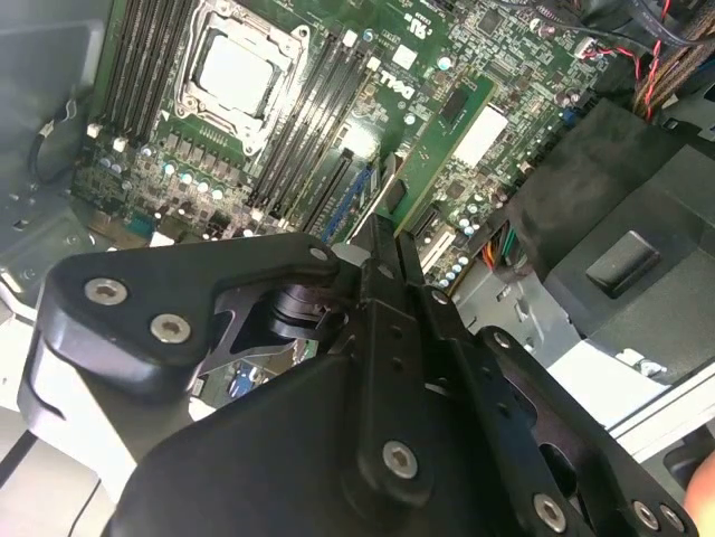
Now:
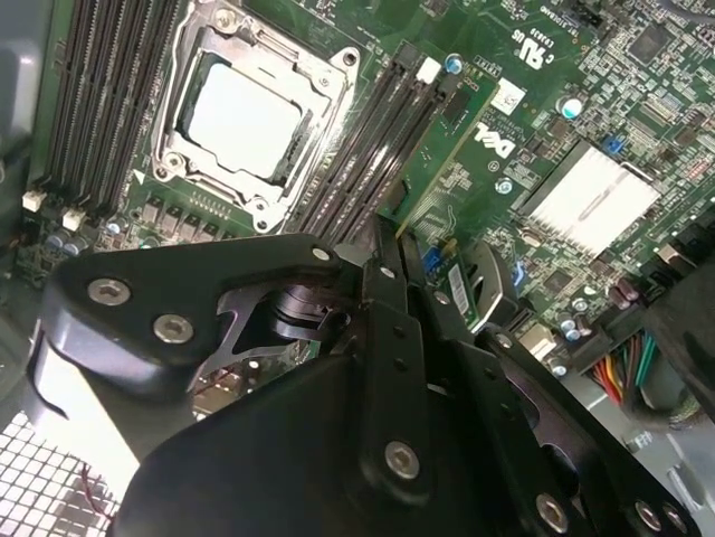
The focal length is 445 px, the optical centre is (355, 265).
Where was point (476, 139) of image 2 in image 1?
[388, 86]
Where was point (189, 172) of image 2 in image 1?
[199, 111]
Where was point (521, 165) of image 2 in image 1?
[419, 104]
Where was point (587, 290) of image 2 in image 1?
[476, 197]
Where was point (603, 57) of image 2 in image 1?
[463, 31]
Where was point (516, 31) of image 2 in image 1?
[406, 14]
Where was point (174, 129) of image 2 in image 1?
[190, 80]
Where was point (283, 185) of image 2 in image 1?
[262, 119]
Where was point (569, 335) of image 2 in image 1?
[466, 231]
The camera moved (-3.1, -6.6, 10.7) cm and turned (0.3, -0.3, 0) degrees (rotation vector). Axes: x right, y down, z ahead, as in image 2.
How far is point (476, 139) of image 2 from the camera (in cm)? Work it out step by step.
In image 1: (388, 86)
Lens distortion: small
Corrected for the turn = (388, 86) rotated by (-0.3, 0.3, 0) degrees = (390, 89)
Disparity in x = 390 - 476 = -86 px
Pixels from centre = 390 - 355 = 35 px
Depth = (focal length * move right - pixels from centre * move ahead) / disparity = (445 * (-3.1) - 35 * 10.7) / (-86) = (-1379.5 - 374.5) / (-86) = -1754 / (-86) = 20.4 cm
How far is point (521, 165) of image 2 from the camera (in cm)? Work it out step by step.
In image 1: (419, 104)
Lens distortion: small
Corrected for the turn = (419, 104) rotated by (-0.3, 0.3, 0) degrees = (421, 107)
Disparity in x = 421 - 521 = -100 px
Pixels from centre = 421 - 355 = 66 px
Depth = (focal length * move right - pixels from centre * move ahead) / disparity = (445 * (-3.1) - 66 * 10.7) / (-100) = (-1379.5 - 706.2) / (-100) = -2085.7 / (-100) = 20.9 cm
